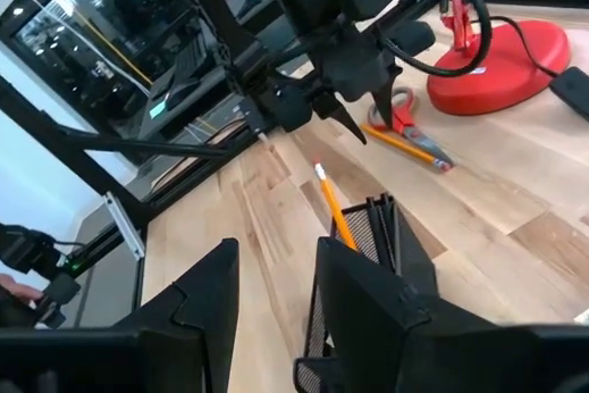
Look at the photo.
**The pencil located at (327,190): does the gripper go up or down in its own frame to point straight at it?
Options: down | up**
down

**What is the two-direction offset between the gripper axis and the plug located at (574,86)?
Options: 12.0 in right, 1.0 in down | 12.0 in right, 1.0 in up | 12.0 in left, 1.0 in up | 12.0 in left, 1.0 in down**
12.0 in right, 1.0 in up

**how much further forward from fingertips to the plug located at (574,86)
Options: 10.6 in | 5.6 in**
10.6 in

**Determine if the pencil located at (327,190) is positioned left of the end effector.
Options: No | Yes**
No

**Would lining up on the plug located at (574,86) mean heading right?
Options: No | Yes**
Yes

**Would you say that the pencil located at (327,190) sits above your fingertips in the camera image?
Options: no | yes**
yes

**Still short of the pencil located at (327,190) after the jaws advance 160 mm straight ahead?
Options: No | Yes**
Yes

